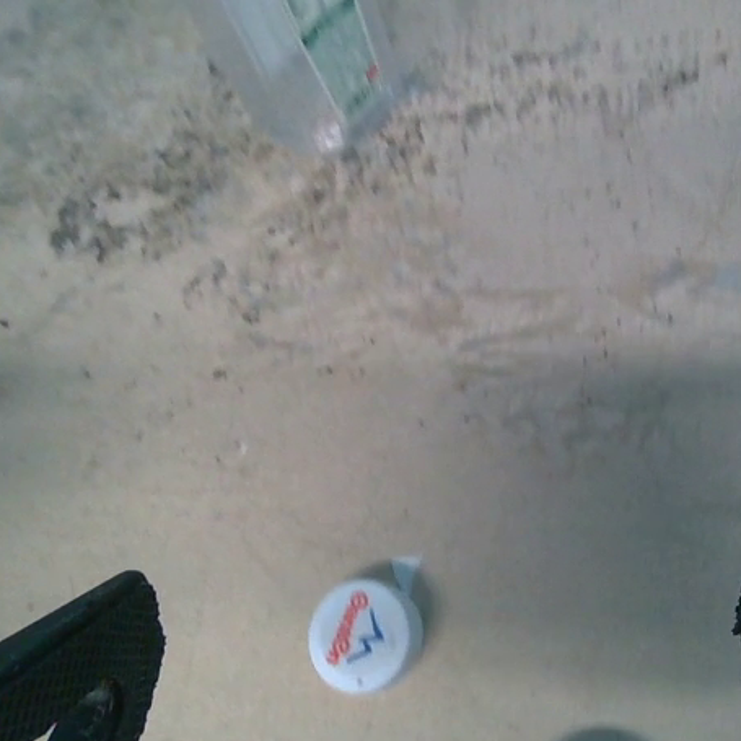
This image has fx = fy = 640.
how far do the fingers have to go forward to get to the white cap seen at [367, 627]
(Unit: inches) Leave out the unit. 2.4
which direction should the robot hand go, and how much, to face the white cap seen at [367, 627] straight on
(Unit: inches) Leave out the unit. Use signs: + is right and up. (-0.9, -2.9)
